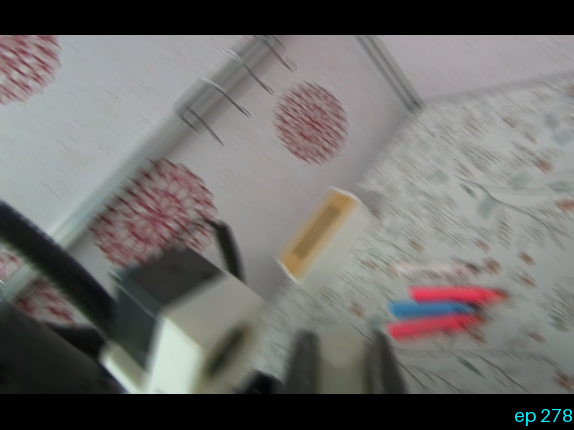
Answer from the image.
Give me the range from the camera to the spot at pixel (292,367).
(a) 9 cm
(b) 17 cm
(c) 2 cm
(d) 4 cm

(a) 9 cm

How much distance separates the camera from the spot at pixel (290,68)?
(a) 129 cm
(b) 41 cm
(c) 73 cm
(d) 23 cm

(c) 73 cm

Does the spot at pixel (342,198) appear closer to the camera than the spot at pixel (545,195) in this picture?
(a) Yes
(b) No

(b) No

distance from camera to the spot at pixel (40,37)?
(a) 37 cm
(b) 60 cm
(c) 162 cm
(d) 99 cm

(b) 60 cm

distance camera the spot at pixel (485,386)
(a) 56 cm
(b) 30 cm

(b) 30 cm

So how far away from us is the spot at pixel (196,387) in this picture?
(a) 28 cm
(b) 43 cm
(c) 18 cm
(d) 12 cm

(d) 12 cm

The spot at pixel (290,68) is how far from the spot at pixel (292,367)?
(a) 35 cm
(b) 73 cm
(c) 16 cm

(b) 73 cm

